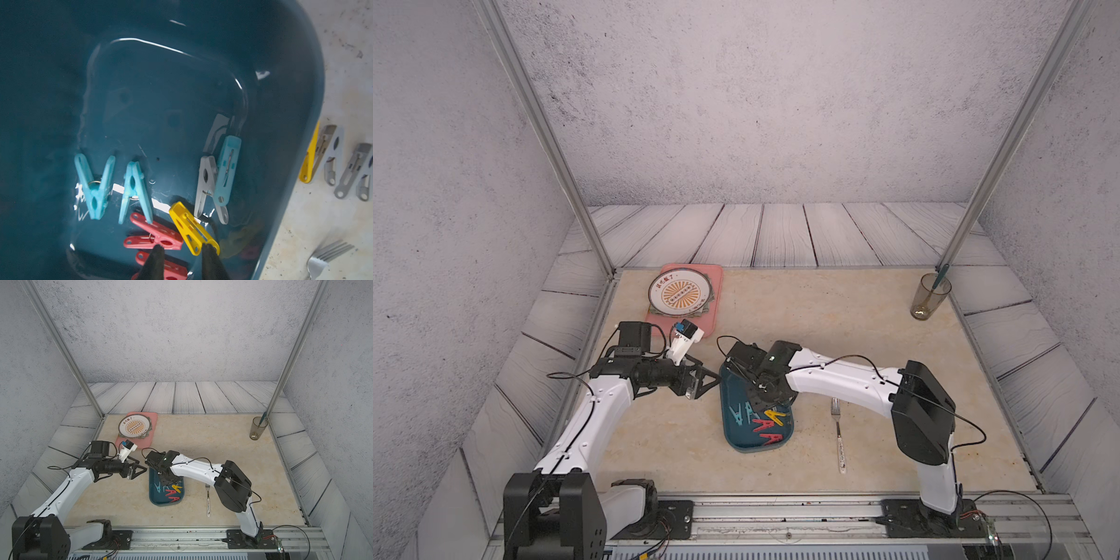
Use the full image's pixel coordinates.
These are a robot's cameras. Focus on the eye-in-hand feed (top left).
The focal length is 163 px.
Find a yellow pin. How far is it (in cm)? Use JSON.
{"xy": [191, 226], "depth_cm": 15.1}
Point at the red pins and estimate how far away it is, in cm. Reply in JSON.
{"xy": [155, 236], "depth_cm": 15.5}
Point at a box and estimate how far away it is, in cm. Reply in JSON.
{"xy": [30, 100], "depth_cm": 9.0}
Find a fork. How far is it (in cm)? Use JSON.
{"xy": [324, 253], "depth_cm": 18.3}
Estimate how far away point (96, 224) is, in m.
0.159
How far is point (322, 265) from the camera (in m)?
0.186
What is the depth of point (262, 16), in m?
0.086
